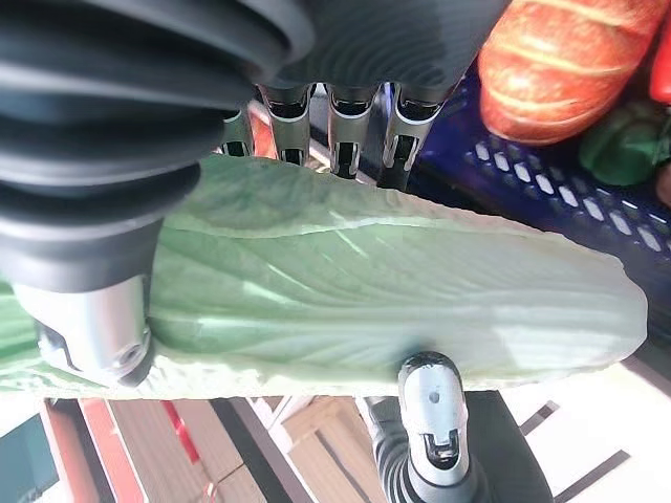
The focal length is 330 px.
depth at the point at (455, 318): 12.3 cm
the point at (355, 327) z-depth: 11.4 cm
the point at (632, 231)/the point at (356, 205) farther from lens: the point at (632, 231)
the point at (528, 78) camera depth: 30.3 cm
